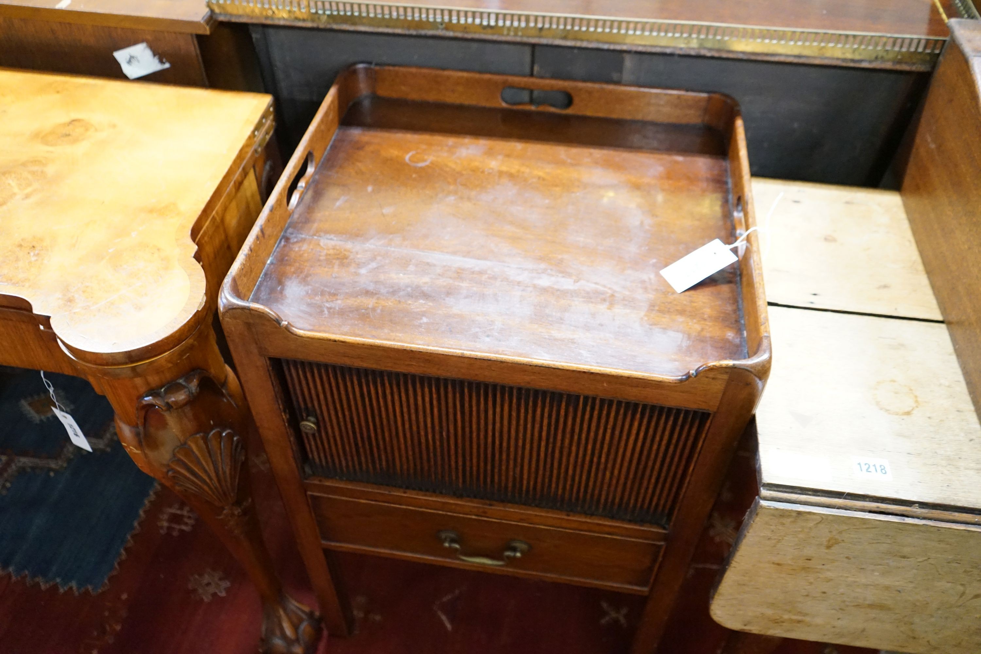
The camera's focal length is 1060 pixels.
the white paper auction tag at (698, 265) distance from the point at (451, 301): 23.3 centimetres.
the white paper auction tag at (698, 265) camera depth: 98.6 centimetres.
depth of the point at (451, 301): 96.1 centimetres.
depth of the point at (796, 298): 106.1 centimetres.
